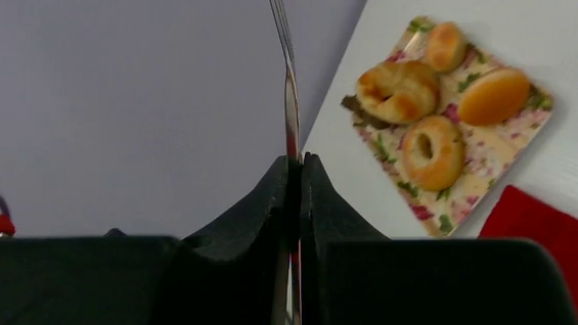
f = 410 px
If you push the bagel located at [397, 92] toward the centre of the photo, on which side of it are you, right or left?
Right.
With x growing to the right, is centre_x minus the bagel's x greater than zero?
No.
